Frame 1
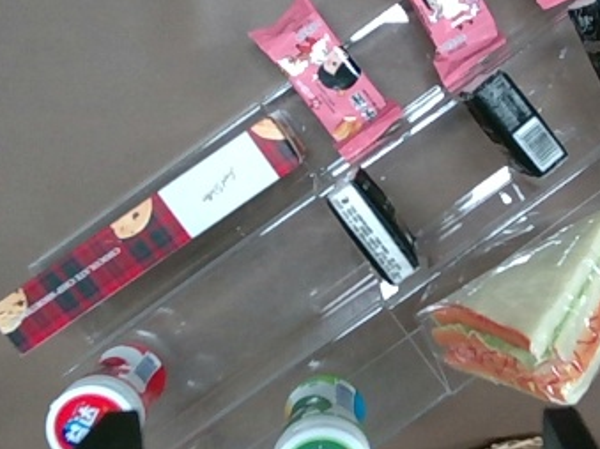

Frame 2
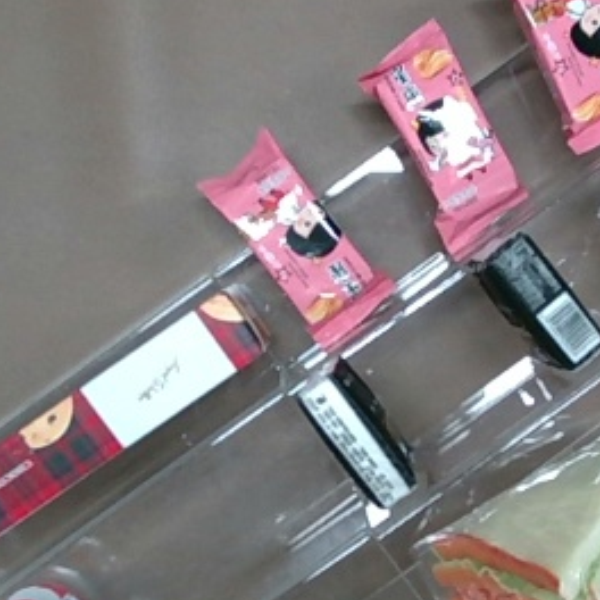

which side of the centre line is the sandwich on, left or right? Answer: Right.
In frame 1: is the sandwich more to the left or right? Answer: Right.
